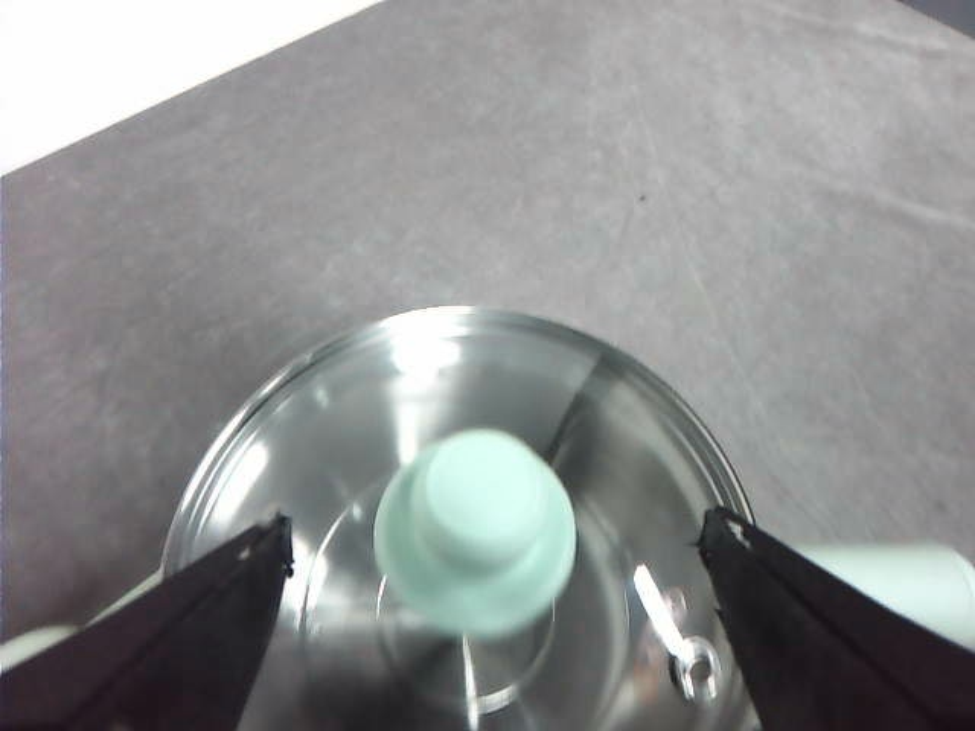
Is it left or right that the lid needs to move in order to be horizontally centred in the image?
right
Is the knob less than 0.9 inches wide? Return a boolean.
False
